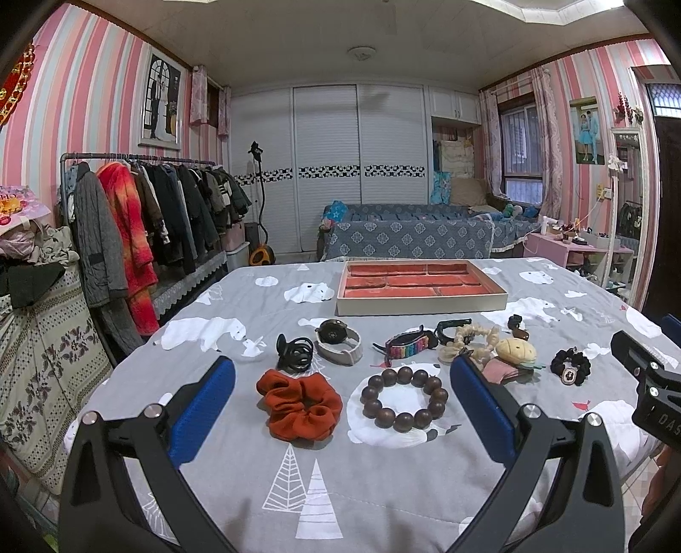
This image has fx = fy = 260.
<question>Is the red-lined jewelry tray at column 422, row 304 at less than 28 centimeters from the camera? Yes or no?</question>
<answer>no</answer>
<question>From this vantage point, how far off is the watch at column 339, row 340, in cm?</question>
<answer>about 39.3 centimeters</answer>
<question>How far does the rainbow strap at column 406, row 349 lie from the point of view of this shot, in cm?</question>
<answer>about 34.2 centimeters</answer>
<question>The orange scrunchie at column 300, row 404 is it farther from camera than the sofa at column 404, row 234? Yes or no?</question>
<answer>no</answer>
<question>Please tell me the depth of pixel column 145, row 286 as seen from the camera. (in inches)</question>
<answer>about 44.3 inches</answer>
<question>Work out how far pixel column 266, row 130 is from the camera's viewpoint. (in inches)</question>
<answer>about 130.3 inches</answer>
